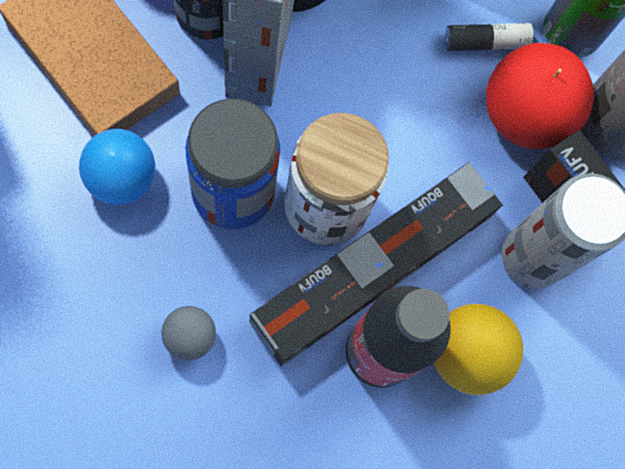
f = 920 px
The bottle at pixel (x=398, y=336) lies at roughly 56.4 cm from the camera.
Measured from the camera, the battery at pixel (x=487, y=36) is 75.9 cm away.
In the real scene, the ball at pixel (x=188, y=332) and the jar at pixel (x=232, y=162) are separated by 13.0 cm, point to point.
The image puts the ball at pixel (x=188, y=332) at a depth of 65.8 cm.
